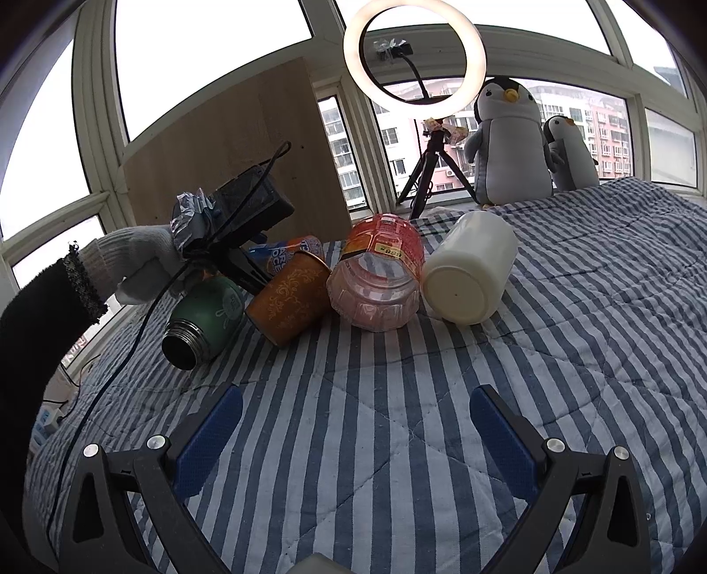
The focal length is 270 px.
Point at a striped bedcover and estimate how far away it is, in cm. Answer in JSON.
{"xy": [354, 457], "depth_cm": 14.9}
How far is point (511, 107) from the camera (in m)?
0.359
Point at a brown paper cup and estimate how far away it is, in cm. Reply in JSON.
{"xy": [295, 297], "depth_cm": 25.4}
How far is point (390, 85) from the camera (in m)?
0.400
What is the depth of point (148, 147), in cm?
44.8
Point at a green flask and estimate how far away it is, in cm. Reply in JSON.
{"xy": [204, 319], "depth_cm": 26.0}
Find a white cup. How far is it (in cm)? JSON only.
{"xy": [465, 276], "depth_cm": 19.3}
